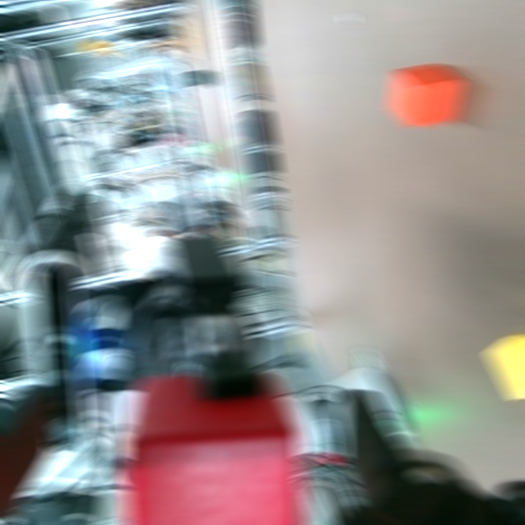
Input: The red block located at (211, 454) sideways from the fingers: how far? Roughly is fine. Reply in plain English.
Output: My estimate is 4 mm to the right.
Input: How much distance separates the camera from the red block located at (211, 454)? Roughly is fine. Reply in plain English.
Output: About 150 mm from the camera.
